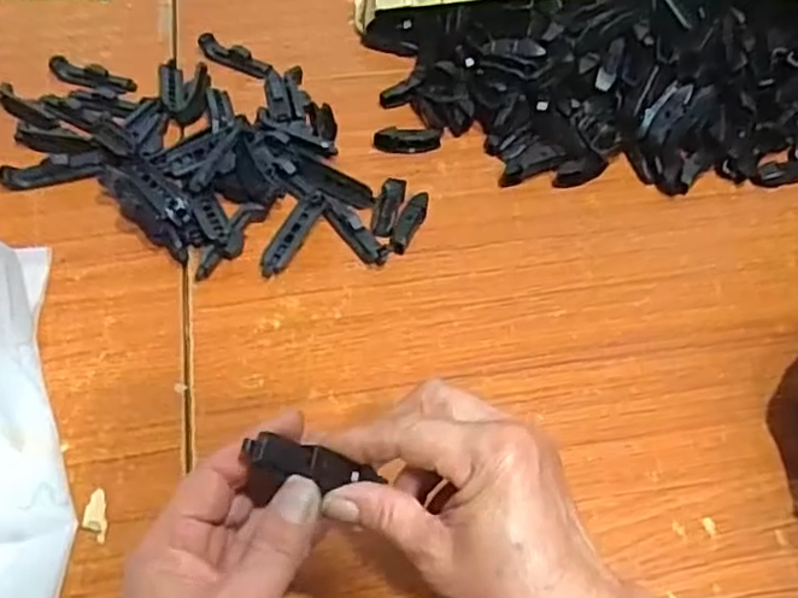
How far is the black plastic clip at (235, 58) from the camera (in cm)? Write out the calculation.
Edge pixels: (197, 40), (272, 71)
Real size: about 7.1 cm
Size in the image = sqrt((272 - 197)^2 + (71 - 40)^2) = 81 px
Focal length: about 770 px
Depth = focal length * real size / size in the image = 770 * 7.1 / 81 = 67.5 cm
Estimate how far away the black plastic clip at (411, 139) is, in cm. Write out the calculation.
Edge pixels: (372, 139), (441, 142)
Real size: about 5.4 cm
Size in the image = sqrt((441 - 372)^2 + (142 - 139)^2) = 69 px
Depth = focal length * real size / size in the image = 770 * 5.4 / 69 = 60.3 cm
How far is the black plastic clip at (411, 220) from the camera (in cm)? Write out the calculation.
Edge pixels: (427, 193), (392, 249)
Real size: about 4.8 cm
Size in the image = sqrt((427 - 392)^2 + (249 - 193)^2) = 66 px
Depth = focal length * real size / size in the image = 770 * 4.8 / 66 = 56.0 cm
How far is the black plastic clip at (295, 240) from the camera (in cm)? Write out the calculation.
Edge pixels: (319, 194), (263, 276)
Real size: about 7.0 cm
Size in the image = sqrt((319 - 263)^2 + (276 - 194)^2) = 99 px
Depth = focal length * real size / size in the image = 770 * 7.0 / 99 = 54.4 cm
